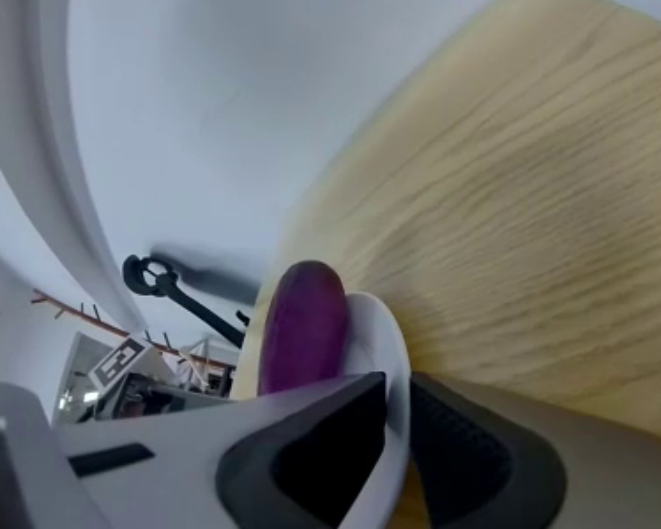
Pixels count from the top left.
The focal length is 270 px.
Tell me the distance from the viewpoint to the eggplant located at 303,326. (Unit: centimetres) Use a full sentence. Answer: From the lens, the eggplant located at 303,326 is about 15 cm away.
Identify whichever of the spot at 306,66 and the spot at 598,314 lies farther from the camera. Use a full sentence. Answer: In terms of distance to the camera, between the spot at 306,66 and the spot at 598,314 the larger belongs to the spot at 306,66.
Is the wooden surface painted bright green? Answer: No, it is a light natural wood colour.
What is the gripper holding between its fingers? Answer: The rim of a white dish
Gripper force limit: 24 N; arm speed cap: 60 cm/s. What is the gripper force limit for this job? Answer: The gripper force limit is 24 N.
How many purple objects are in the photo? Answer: One
